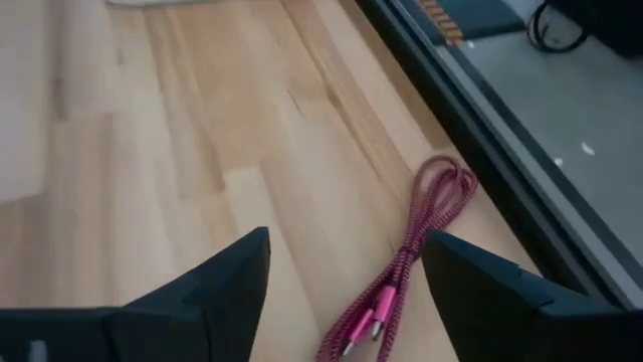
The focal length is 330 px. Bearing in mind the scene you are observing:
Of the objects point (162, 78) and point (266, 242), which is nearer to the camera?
point (266, 242)

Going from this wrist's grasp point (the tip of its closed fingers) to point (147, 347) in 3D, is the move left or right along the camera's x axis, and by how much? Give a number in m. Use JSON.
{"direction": "left", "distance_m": 0.033}

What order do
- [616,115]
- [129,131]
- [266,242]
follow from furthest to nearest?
[616,115]
[129,131]
[266,242]

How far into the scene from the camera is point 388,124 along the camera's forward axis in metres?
0.234

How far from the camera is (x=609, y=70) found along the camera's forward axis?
1.621m

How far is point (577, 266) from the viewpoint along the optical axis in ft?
0.574

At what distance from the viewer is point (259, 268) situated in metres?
0.090

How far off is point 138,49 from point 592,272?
13.00 inches

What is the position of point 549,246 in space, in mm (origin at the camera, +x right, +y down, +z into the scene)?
(129, 36, 182)

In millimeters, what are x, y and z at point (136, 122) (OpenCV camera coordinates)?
(-121, -40, 215)

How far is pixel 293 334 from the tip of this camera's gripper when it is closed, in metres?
0.081

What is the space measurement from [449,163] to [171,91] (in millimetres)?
200

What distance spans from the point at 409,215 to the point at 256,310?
13.2 centimetres

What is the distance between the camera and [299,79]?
24.7 centimetres

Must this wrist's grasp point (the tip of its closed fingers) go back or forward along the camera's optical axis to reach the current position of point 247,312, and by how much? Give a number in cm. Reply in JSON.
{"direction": "back", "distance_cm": 2.7}

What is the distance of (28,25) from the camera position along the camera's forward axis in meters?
0.249

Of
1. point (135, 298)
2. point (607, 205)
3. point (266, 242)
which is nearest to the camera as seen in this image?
point (266, 242)

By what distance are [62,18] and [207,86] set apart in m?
0.138

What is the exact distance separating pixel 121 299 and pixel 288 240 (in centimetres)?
8.9

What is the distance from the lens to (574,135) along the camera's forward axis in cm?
139.1

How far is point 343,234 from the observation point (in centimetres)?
19.0

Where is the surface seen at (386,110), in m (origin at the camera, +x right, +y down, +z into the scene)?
(0.049, -0.054, 0.240)

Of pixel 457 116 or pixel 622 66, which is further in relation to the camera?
pixel 622 66

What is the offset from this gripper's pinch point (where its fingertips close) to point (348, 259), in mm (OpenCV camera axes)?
(6, 25, 74)

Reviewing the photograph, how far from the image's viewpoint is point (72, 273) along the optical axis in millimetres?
166

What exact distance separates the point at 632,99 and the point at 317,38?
1.970 metres
